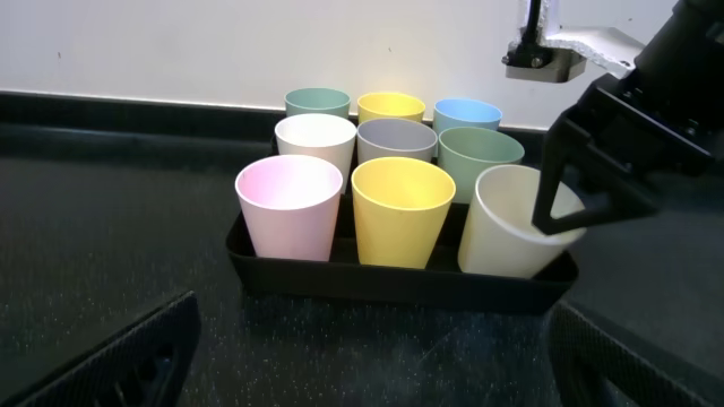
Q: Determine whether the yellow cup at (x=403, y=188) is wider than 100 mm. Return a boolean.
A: false
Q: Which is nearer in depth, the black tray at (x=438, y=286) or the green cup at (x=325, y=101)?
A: I'd say the black tray.
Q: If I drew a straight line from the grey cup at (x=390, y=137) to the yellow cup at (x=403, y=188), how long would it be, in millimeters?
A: Roughly 88 mm in a straight line.
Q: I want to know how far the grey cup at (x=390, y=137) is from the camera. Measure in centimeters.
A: Approximately 37.0 cm.
